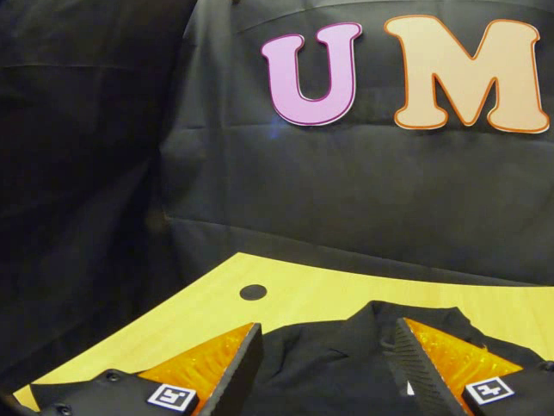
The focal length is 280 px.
front-most of the spot at x=427, y=192, the wooden table at x=550, y=318: The wooden table at x=550, y=318.
sensor-to-black garment at x=327, y=404 distance: 24.4 cm.
the spot at x=488, y=319 distance to camera: 33.9 cm.
the spot at x=437, y=255 depth (from camera): 58.6 cm.
d(the wooden table at x=550, y=318, the black garment at x=327, y=404): 42.4 cm.
the spot at x=551, y=182 camera range: 38.4 cm.
